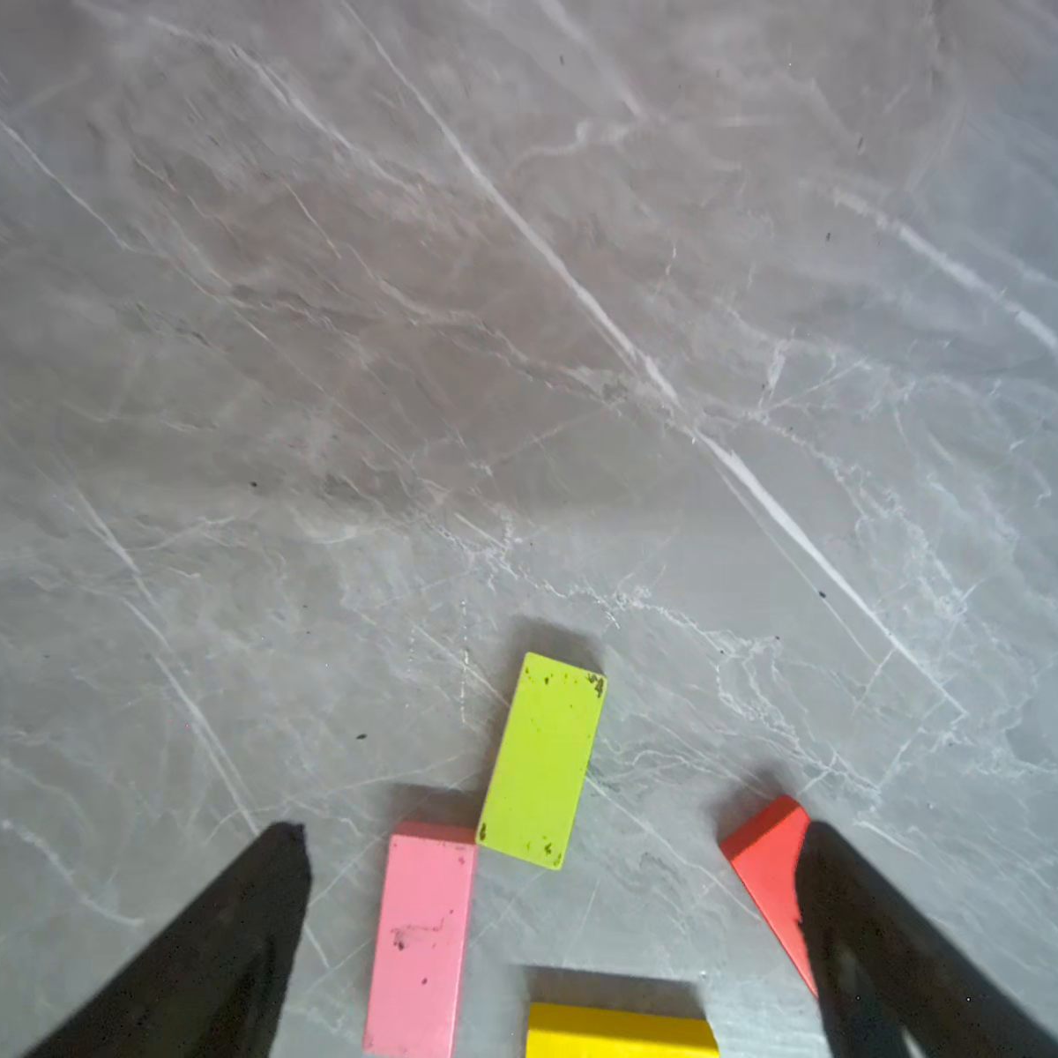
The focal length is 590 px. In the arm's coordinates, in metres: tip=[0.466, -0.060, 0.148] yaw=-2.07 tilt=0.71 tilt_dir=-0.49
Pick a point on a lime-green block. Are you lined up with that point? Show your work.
Lime-green block: at (557, 696)
Spot straight below the gripper: (545, 766)
Offset right in the image ~ 0.005 m
Offset up in the image ~ 0.021 m
Image right, in the arm's axes = (cos(yaw), sin(yaw)) = (cos(-2.07), sin(-2.07)) = (-0.479, -0.878)
Image up, in the arm's axes = (-sin(yaw), cos(yaw)) = (0.878, -0.479)
Move = offset right * image right + offset up * image up = 0.005 * (-0.479, -0.878) + 0.021 * (0.878, -0.479) = (0.016, -0.014) m
Target = tip + move = (0.466, -0.060) + (0.016, -0.014) = (0.482, -0.074) m
Length of the move = sqrt(0.016**2 + (-0.014)**2) = 0.021 m
Lined up (within 0.02 m)? 0.021 >= 0.02, so no
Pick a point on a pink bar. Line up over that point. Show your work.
Pink bar: at (416, 957)
Spot straight below the gripper: (545, 766)
Offset right in the image ~ -0.041 m
Offset up in the image ~ -0.054 m
Image right, in the arm's axes = (cos(yaw), sin(yaw)) = (cos(-2.07), sin(-2.07)) = (-0.479, -0.878)
Image up, in the arm's axes = (-sin(yaw), cos(yaw)) = (0.878, -0.479)
Move = offset right * image right + offset up * image up = -0.041 * (-0.479, -0.878) + (-0.054) * (0.878, -0.479) = (-0.028, 0.062) m
Target = tip + move = (0.466, -0.060) + (-0.028, 0.062) = (0.438, 0.002) m
Length of the move = sqrt((-0.028)**2 + 0.062**2) = 0.068 m
Lined up before moving (within 0.02 m)? 0.068 >= 0.02, so no
